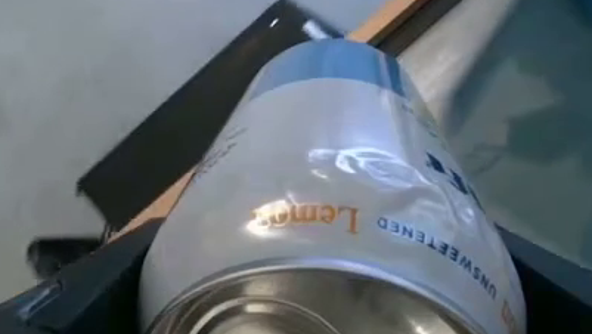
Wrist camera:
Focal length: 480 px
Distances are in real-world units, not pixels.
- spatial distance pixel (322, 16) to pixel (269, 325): 132 centimeters
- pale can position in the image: (346, 244)
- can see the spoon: Nope
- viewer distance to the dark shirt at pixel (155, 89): No dark shirt in this image
